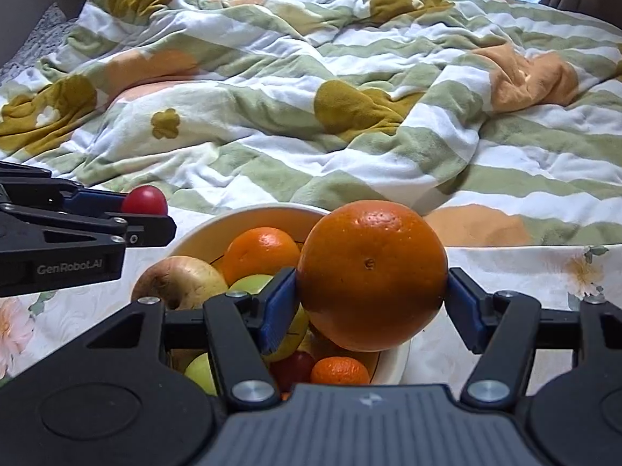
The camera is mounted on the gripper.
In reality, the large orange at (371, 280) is 0.047 m wide.
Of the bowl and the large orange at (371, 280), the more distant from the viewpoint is the bowl.
